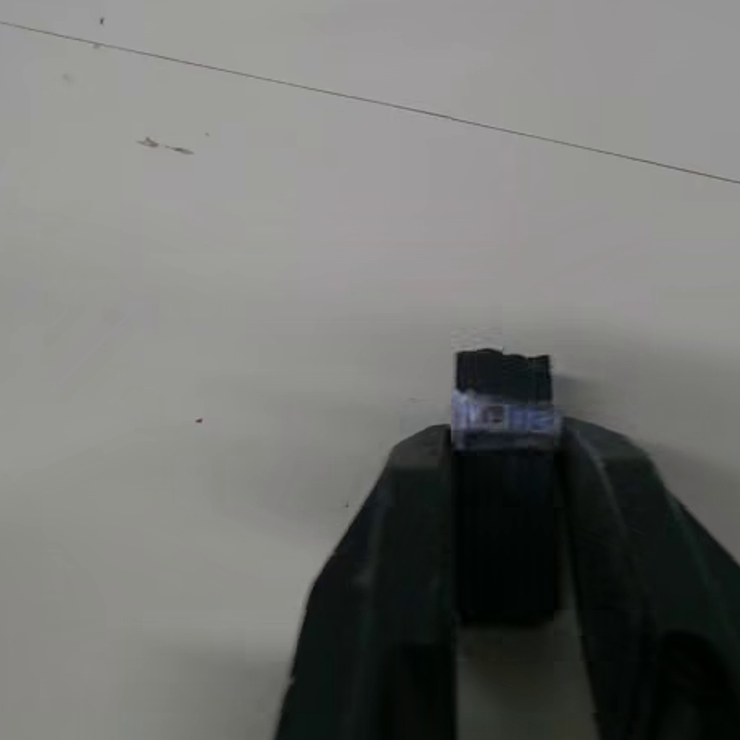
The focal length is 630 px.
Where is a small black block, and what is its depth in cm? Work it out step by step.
Location: (503, 483)
Endpoints: (505, 355), (505, 623)
Size in the image = 623 − 355 = 268 px
Real size ≈ 3.9 cm
Depth = focal length × real size / size in the image = 630 × 3.9 / 268 = 9.2 cm
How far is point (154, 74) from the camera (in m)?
0.14
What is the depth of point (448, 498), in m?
0.07
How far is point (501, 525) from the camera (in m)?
0.09
